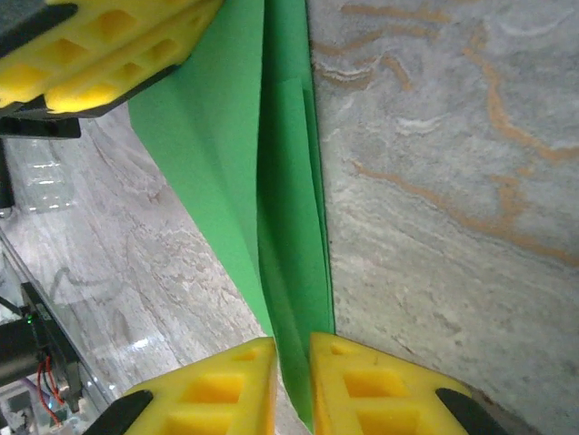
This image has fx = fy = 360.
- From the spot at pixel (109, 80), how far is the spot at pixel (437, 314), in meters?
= 0.105
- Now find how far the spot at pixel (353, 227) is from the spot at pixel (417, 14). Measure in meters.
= 0.043
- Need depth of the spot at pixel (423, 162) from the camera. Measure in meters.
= 0.066
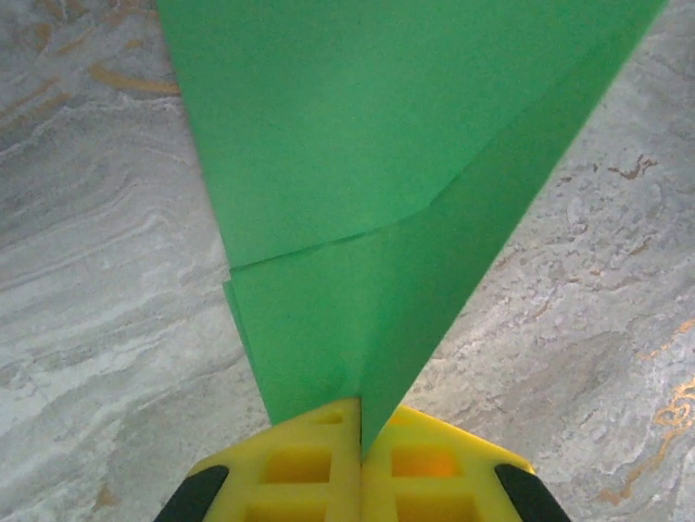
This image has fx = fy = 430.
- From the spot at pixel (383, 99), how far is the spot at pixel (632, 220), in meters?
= 0.076
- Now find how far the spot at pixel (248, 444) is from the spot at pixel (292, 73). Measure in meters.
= 0.077
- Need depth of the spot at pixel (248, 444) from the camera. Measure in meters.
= 0.070
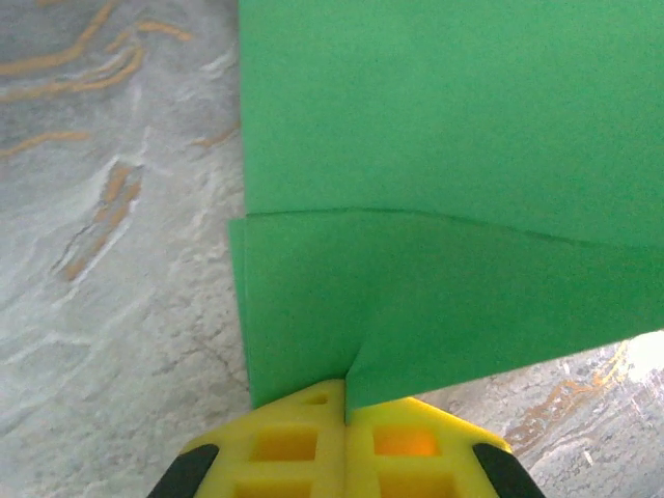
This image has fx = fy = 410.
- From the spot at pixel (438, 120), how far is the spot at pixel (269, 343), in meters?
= 0.061
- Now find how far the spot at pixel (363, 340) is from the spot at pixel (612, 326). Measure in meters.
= 0.078
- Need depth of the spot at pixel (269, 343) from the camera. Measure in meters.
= 0.087
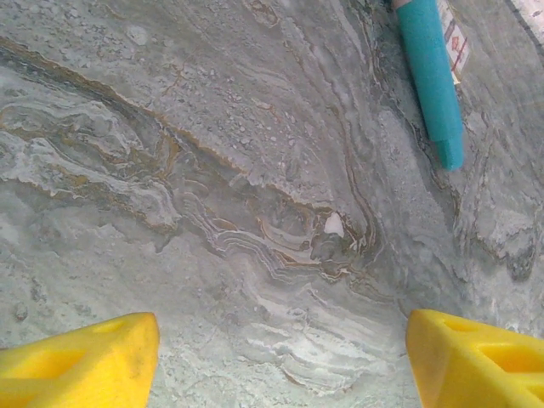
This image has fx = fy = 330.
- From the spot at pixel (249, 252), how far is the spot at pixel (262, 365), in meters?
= 0.073
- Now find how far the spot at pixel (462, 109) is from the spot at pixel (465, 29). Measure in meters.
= 0.111
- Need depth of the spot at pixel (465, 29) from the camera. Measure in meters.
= 0.421
